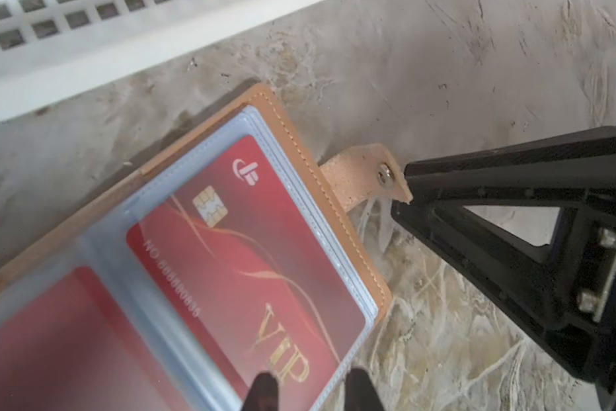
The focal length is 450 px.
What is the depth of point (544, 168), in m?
0.14
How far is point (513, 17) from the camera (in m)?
0.30
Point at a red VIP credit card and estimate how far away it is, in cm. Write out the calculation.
Location: (229, 249)
Edge pixels: (185, 183), (329, 380)
Apparent size = sqrt((329 - 185)**2 + (380 - 183)**2) = 244 px
Actual size ~ 8.2 cm
Distance from the camera = focal length * actual size / apparent size = 450 * 8.2 / 244 = 15.1 cm
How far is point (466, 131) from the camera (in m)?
0.25
